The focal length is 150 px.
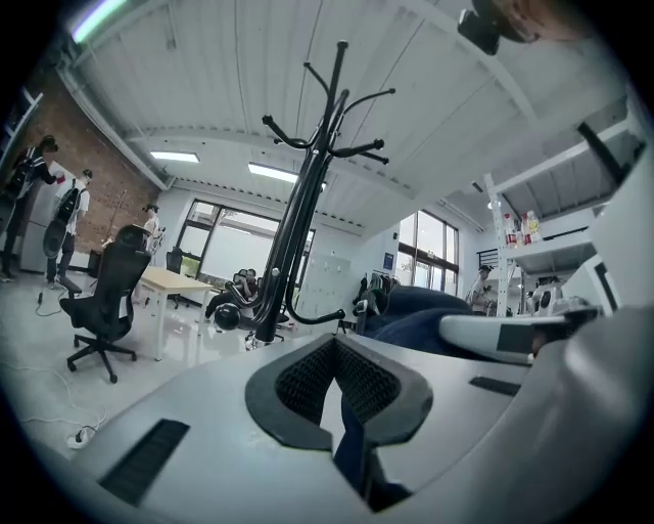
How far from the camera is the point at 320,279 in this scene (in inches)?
125.42

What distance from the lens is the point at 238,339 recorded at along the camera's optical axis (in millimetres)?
2113

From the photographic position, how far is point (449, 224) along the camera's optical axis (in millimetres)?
4992

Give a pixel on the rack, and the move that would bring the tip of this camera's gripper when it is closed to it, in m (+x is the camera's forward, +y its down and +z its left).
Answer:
(297, 206), offset (0.134, -0.144, 0.060)

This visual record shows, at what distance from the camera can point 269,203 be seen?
3519 millimetres

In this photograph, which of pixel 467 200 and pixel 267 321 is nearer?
pixel 267 321

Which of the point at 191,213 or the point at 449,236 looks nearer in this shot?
the point at 191,213

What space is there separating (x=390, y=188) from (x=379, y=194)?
43.0 centimetres

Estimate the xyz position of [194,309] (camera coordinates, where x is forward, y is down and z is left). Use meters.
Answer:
(2.538, 1.014, 2.807)

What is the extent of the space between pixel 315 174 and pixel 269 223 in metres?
3.846

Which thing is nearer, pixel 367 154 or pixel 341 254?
pixel 367 154

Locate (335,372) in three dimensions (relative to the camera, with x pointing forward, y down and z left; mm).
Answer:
(96, 79, -5)

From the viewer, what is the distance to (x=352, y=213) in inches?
132.96

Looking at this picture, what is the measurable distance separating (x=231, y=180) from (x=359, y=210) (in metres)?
2.969

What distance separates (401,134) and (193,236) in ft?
15.816

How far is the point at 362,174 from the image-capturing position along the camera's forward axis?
6.633 feet

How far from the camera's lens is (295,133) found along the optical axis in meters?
1.641

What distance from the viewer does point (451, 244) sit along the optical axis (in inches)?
193.72
